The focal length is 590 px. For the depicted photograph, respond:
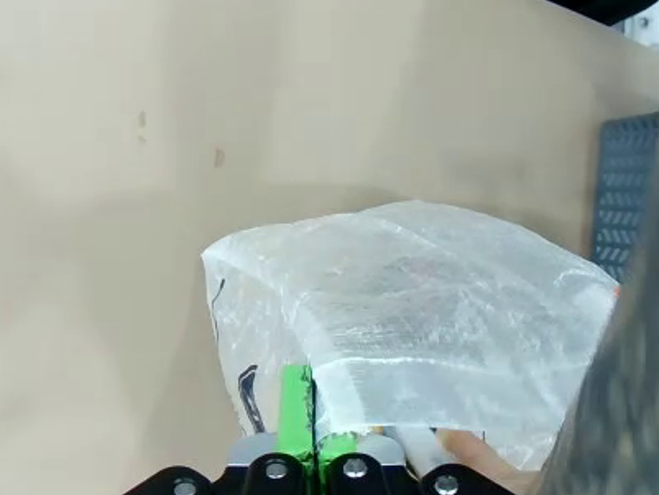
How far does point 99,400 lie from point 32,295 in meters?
0.063

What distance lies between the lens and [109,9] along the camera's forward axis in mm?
268

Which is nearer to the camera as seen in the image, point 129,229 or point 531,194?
point 129,229

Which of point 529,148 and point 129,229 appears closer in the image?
point 129,229

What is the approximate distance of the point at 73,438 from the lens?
27.5cm

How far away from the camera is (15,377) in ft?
0.856

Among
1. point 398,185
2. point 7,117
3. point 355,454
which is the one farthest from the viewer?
point 398,185

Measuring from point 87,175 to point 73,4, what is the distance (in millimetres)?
87

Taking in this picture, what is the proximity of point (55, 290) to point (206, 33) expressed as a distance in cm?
15.1

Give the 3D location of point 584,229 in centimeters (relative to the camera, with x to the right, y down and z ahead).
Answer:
(19.0, -1.4, 41.4)

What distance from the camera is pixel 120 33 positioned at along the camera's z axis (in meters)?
0.272

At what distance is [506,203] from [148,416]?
10.17 inches

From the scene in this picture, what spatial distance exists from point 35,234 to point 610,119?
0.407 m

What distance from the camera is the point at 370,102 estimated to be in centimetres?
33.4

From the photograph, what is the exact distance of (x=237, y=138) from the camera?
0.994 feet

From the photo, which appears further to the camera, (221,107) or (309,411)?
(221,107)

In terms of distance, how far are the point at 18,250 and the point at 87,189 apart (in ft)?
0.148

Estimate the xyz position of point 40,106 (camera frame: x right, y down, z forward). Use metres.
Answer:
(-0.140, -0.068, 0.258)

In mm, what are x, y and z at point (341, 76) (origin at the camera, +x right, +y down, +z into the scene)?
(6, -97, 325)

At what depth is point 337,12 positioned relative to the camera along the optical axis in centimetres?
32.1

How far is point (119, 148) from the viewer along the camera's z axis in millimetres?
277

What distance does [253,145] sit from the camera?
1.007 feet

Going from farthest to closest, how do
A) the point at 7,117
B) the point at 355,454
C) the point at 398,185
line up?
the point at 398,185 → the point at 7,117 → the point at 355,454
